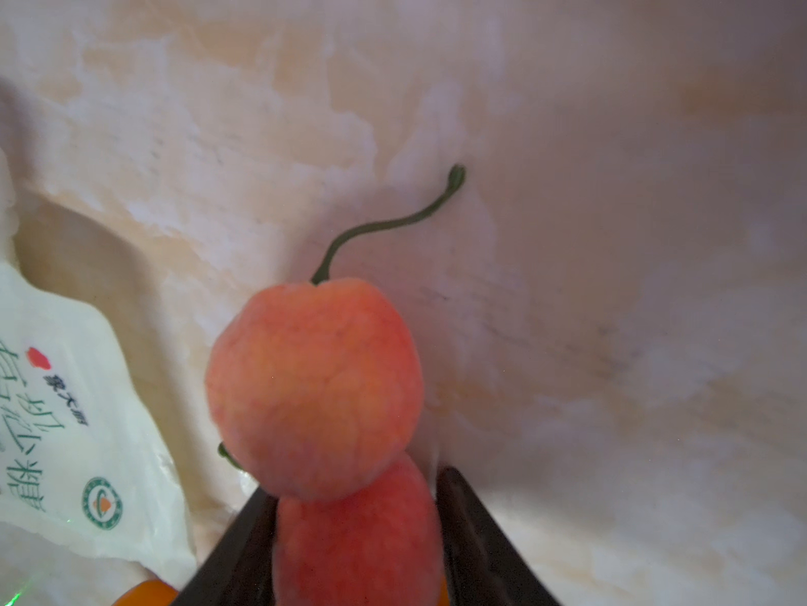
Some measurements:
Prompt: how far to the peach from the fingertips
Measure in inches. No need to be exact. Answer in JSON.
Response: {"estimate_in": 1}

